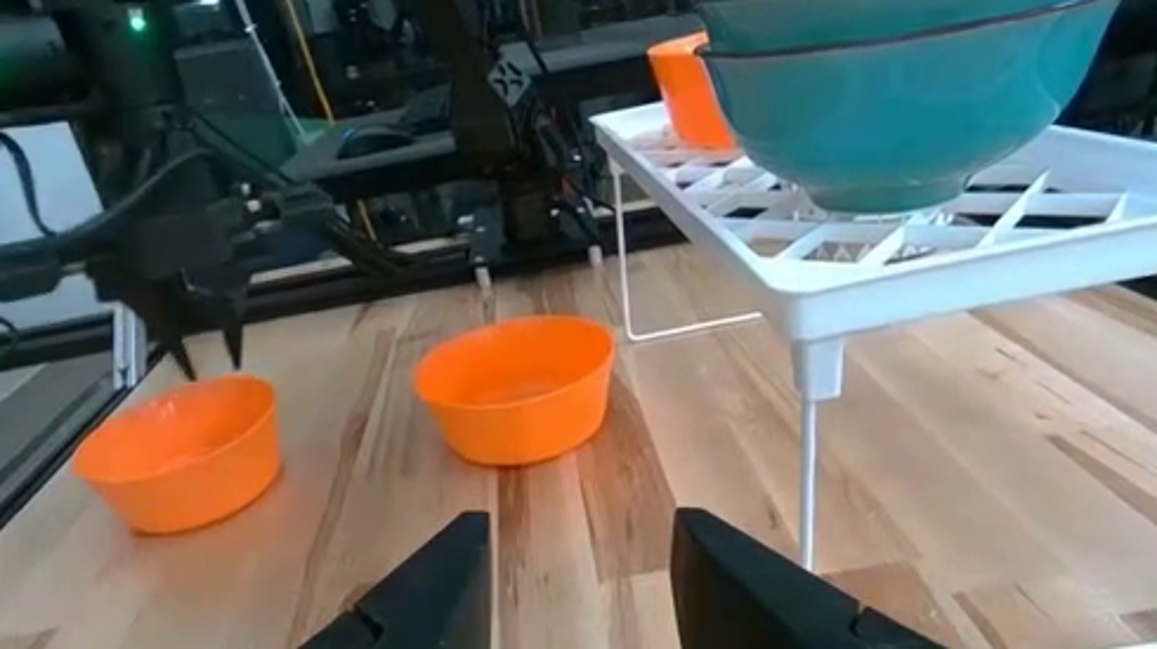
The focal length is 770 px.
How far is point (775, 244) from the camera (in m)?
0.237
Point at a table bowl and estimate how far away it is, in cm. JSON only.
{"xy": [872, 121], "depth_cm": 20.6}
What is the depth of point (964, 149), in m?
0.207
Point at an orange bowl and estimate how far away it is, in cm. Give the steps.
Pixel: (154, 480)
Edges: (98, 491), (274, 425)
Apparent size = √((274 - 98)² + (491 - 425)²) = 188 px
True size ≈ 9.8 cm
Distance from the camera = focal length × true size / apparent size = 770 × 9.8 / 188 = 40.1 cm
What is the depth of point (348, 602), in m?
0.356
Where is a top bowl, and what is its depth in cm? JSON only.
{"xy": [747, 22], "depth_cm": 21.1}
